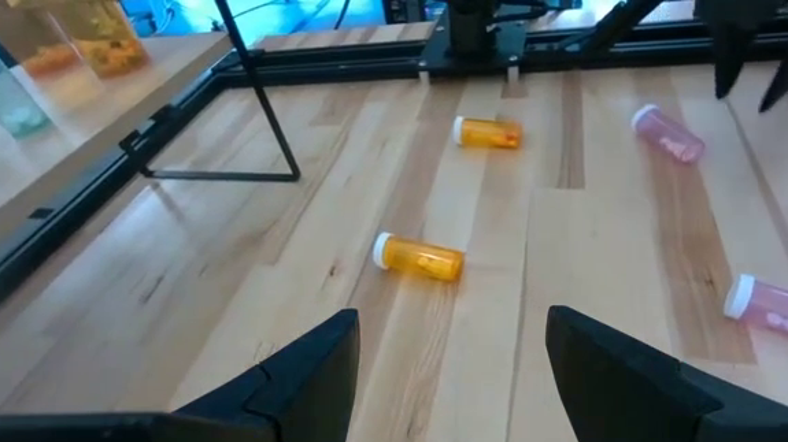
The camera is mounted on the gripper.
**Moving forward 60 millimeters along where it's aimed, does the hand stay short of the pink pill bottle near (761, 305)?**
yes

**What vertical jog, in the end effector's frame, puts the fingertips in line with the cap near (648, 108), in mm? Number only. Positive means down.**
-40

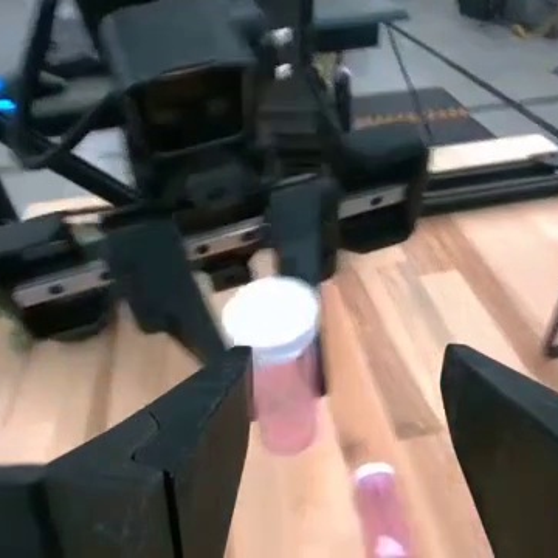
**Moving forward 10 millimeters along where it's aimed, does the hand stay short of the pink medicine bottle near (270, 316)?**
yes

